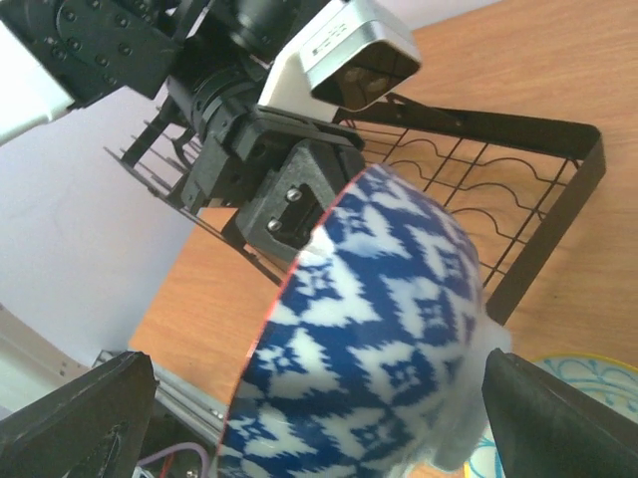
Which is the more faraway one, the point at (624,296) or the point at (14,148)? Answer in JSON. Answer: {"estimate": "point at (14,148)"}
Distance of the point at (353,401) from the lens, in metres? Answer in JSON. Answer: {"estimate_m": 0.083}
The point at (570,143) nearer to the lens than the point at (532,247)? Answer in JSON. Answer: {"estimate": false}
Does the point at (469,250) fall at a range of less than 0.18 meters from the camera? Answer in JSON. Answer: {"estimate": true}
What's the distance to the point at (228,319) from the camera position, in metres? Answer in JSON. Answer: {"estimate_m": 0.596}
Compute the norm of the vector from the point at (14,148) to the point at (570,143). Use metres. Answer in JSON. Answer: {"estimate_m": 0.794}
